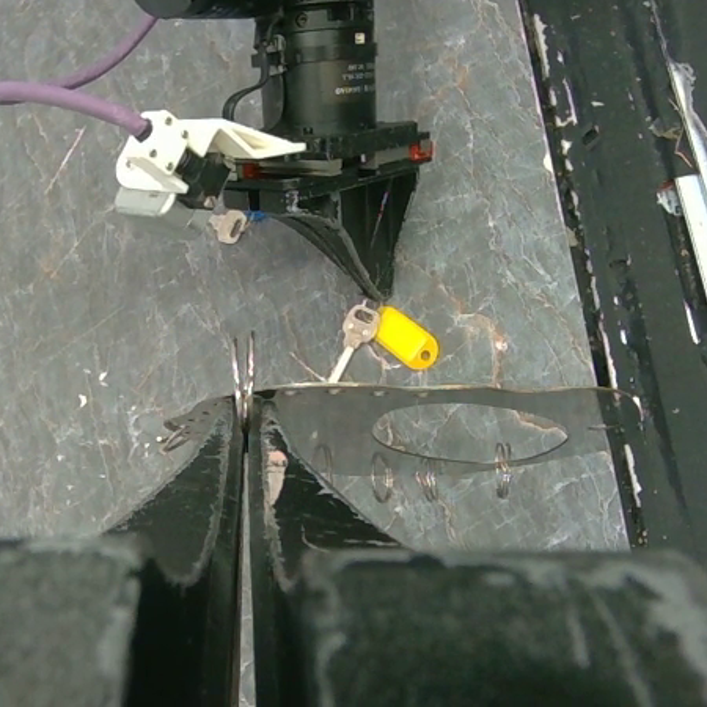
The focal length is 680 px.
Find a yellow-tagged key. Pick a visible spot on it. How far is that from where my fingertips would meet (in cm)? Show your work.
Where the fingertips would meet: pixel (247, 417), depth: about 14.9 cm
Yellow-tagged key: pixel (404, 338), depth: about 39.3 cm
Forward = object depth - fingertip depth = 39.3 - 14.9 = 24.4 cm
Right of the fingertips: about 8.8 cm
Down from the fingertips: about -1.5 cm
Distance = sqrt(forward^2 + right^2 + down^2) = sqrt(24.4^2 + 8.8^2 + (-1.5)^2) = 26.0 cm
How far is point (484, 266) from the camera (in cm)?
38.5
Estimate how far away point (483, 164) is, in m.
0.403
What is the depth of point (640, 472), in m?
0.319
